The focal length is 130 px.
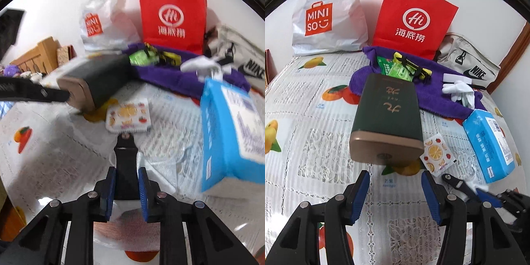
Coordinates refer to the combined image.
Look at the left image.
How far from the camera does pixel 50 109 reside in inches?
8.50

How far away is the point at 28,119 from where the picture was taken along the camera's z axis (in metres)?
0.208

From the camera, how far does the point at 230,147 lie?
0.269ft

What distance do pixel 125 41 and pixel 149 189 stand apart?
0.492 meters

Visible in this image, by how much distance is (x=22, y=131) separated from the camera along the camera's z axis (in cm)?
18.8

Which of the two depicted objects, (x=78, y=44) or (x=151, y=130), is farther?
(x=78, y=44)

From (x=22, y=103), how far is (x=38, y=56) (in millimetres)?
871

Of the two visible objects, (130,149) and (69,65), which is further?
(69,65)

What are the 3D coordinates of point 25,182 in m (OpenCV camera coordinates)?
(-0.156, 0.070, 0.122)

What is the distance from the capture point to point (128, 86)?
0.797 ft

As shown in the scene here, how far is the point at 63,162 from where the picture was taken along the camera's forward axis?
0.144m

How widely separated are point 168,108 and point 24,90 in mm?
196

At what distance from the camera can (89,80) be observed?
161 mm

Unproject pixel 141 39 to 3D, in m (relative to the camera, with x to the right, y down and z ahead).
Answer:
(0.040, -0.382, 0.411)

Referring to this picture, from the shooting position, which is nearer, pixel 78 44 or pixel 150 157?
pixel 150 157

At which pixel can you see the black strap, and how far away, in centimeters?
[125,161], 12.5 centimeters

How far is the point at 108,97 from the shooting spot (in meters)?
0.213

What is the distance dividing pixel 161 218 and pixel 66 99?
0.154 m
